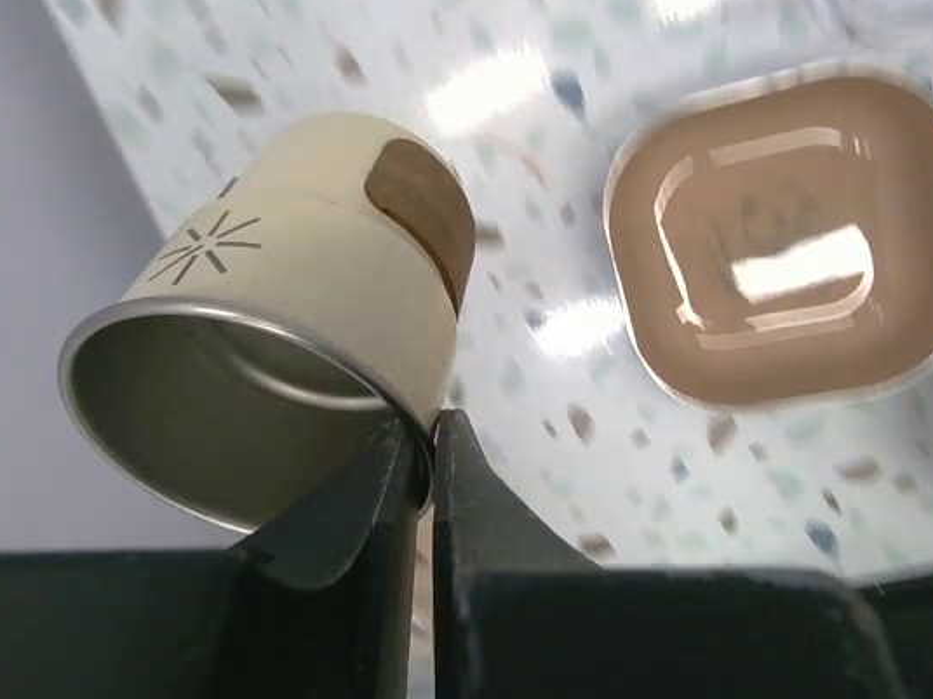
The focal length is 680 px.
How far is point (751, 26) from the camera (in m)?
0.310
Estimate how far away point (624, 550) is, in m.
0.398
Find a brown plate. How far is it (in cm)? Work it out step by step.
Position in the image: (791, 237)
Edge pixels: (761, 95), (828, 392)
Apparent span = √((828 − 761)² + (392 − 95)²) = 304 px
Real span ≈ 13.8 cm
Depth = focal length × real span ÷ apparent span = 680 × 13.8 ÷ 304 = 30.9 cm
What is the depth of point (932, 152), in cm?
28.4
